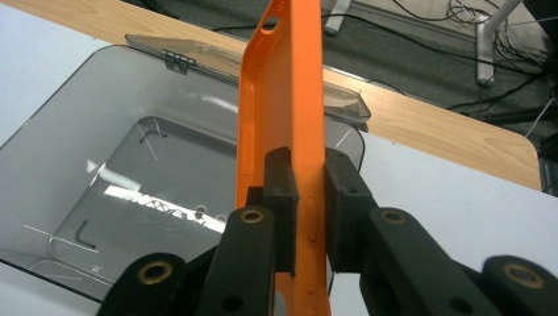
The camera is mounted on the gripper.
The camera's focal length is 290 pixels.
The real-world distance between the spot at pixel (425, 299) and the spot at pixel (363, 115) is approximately 215 mm.
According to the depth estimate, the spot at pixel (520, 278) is 53 mm from the camera.
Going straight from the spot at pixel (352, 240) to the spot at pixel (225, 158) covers 243 mm.
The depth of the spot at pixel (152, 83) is 340 mm.
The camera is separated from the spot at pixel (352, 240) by 76 mm.
